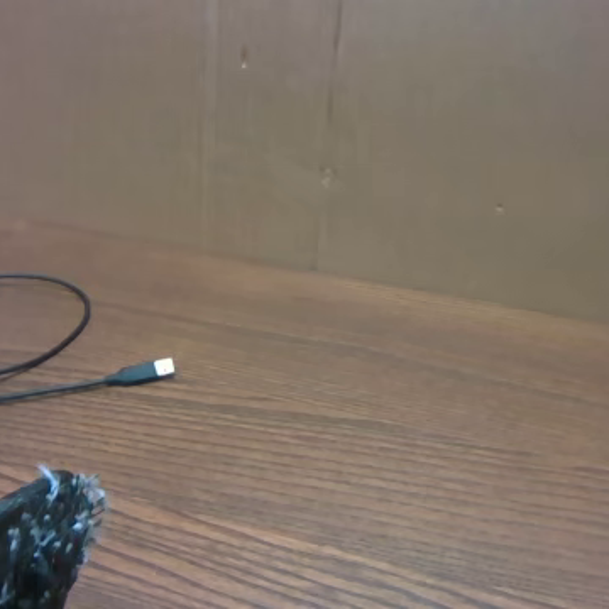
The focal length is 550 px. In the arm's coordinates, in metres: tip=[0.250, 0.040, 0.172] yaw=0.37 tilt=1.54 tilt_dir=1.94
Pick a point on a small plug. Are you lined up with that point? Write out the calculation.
Small plug: pixel (149, 371)
Spot straight below the gripper: below the image
Gap right in the image ≈ -0.153 m
Gap up in the image ≈ 0.287 m
Image right, in the arm's axes = (cos(yaw), sin(yaw)) = (cos(0.37), sin(0.37)) = (0.932, 0.362)
Image up, in the arm's axes = (-sin(yaw), cos(yaw)) = (-0.362, 0.932)
Move = gap right × image right + gap up × image up = -0.153 × (0.932, 0.362) + 0.287 × (-0.362, 0.932) = (-0.246, 0.212) m
Goal = tip + move = (0.250, 0.040) + (-0.246, 0.212) = (0.004, 0.252) m
Distance to move = √((-0.246)² + 0.212²) = 0.325 m
Lined up (within 0.02 m)? 0.325 ≥ 0.02, so no
